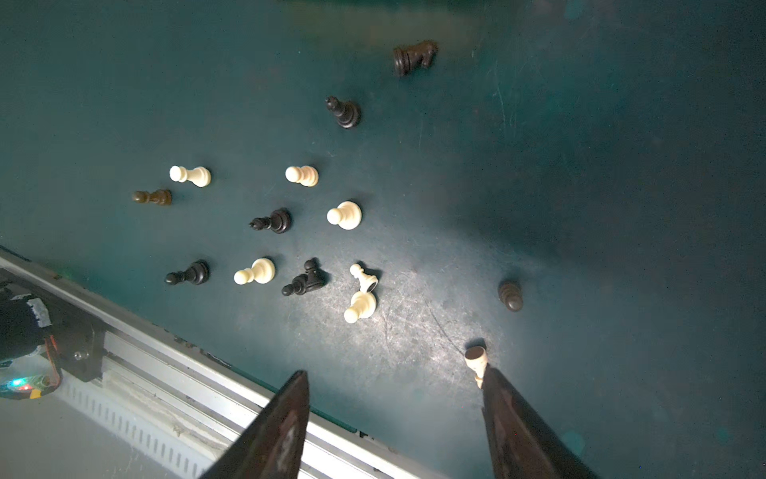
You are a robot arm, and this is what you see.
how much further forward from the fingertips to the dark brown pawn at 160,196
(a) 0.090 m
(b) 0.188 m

(b)

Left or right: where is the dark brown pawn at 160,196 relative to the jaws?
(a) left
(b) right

(a)

